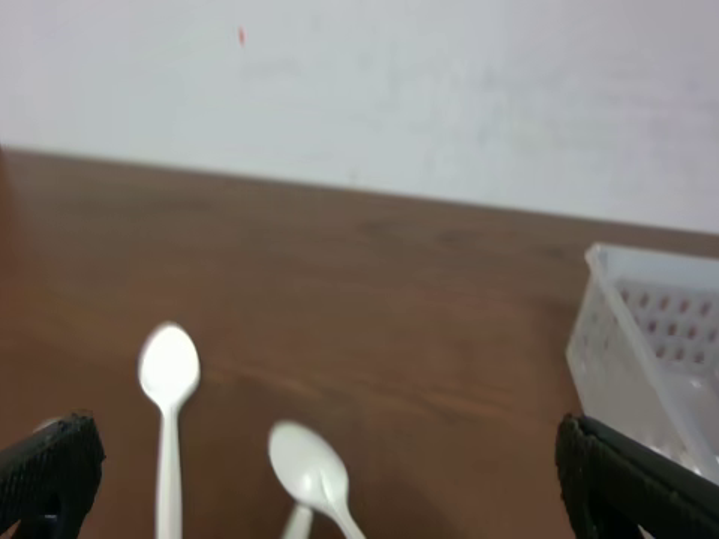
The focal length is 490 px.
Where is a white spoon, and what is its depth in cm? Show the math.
Position in the image: (306, 461)
Edges: (285, 487), (346, 475)
Apparent size = √((346 - 285)² + (487 - 475)²) = 62 px
Actual size ≈ 3.4 cm
Depth = focal length · actual size / apparent size = 490 · 3.4 / 62 = 26.9 cm
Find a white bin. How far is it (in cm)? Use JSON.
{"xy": [685, 345], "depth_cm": 33.9}
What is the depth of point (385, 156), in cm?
56.9
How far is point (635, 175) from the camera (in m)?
0.533
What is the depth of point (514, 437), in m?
0.300
